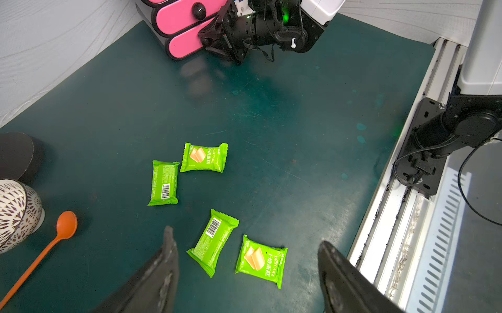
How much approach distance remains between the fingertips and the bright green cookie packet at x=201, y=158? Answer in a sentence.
I'd say 22.6 centimetres.
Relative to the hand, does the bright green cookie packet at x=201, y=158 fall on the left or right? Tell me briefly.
The bright green cookie packet at x=201, y=158? left.
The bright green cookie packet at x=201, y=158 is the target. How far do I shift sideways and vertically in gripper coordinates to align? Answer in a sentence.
It's 8.7 centimetres left and 7.1 centimetres down in the gripper's frame.
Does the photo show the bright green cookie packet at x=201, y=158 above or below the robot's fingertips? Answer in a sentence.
The bright green cookie packet at x=201, y=158 appears above the robot's fingertips in the photo.
